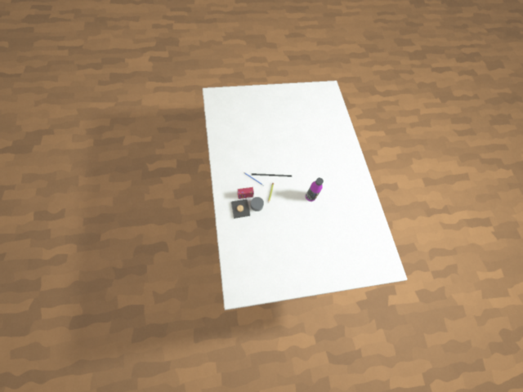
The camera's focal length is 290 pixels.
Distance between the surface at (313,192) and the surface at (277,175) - 19.3 centimeters
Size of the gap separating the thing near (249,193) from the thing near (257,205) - 1.2 centimeters
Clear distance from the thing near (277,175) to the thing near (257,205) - 11.4 centimeters
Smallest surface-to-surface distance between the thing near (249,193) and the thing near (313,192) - 22.0 centimeters
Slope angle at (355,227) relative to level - 0 deg
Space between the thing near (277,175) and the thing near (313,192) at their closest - 9.5 centimeters
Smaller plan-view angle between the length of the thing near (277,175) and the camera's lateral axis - 0 deg
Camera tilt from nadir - 25 deg
